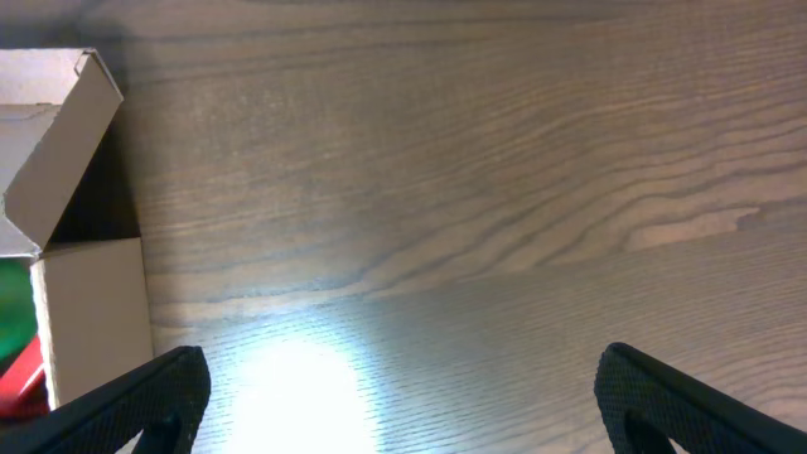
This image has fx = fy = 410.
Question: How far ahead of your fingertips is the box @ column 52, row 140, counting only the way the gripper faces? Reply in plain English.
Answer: 15.5 cm.

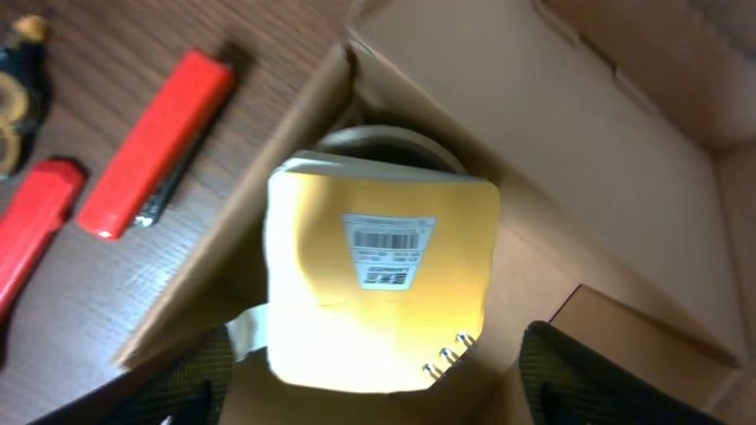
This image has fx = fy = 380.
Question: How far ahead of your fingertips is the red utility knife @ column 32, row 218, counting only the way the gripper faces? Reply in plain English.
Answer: 11.1 cm.

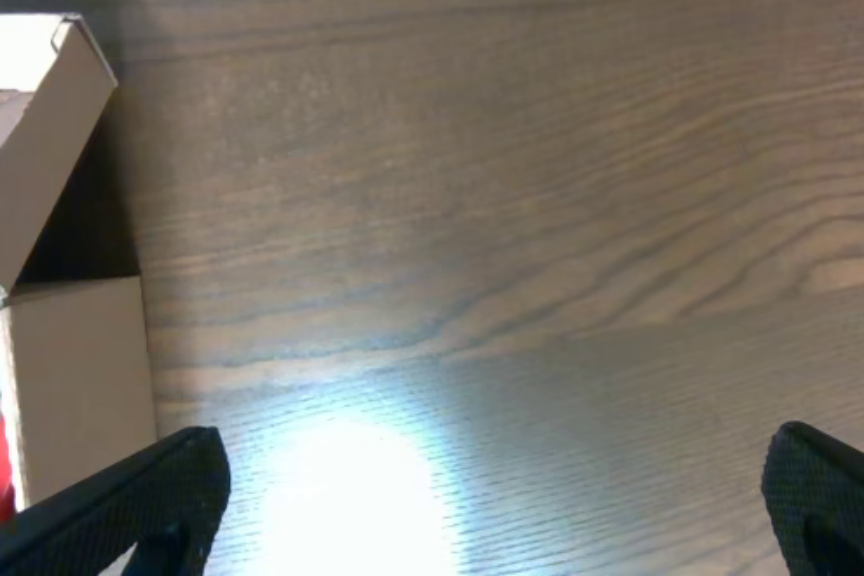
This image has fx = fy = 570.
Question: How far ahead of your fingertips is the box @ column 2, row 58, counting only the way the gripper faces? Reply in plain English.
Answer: 23.3 cm.

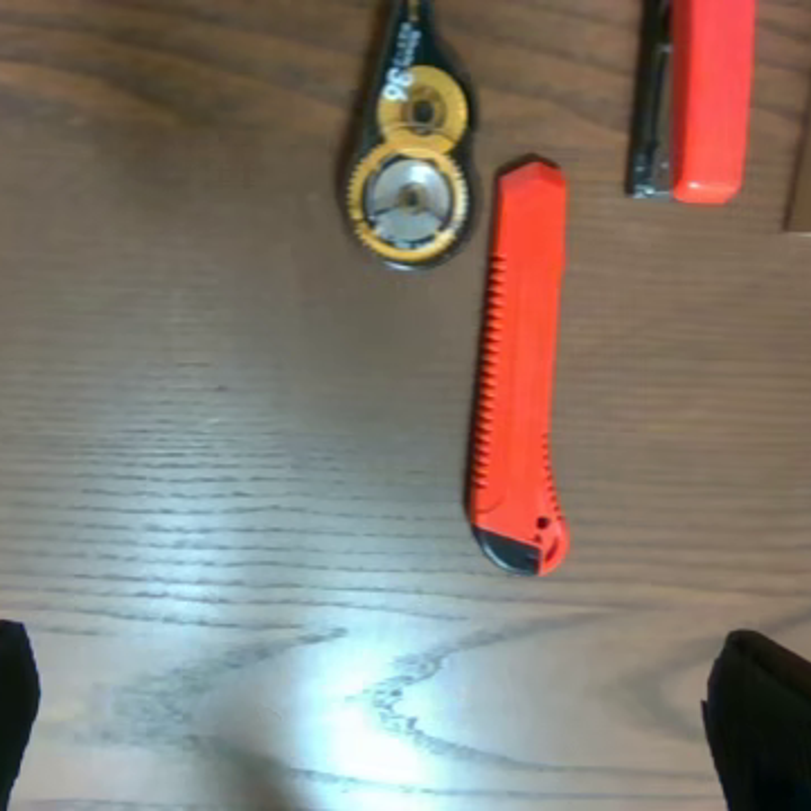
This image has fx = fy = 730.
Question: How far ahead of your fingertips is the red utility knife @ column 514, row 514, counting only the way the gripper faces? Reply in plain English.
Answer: 15.3 cm.

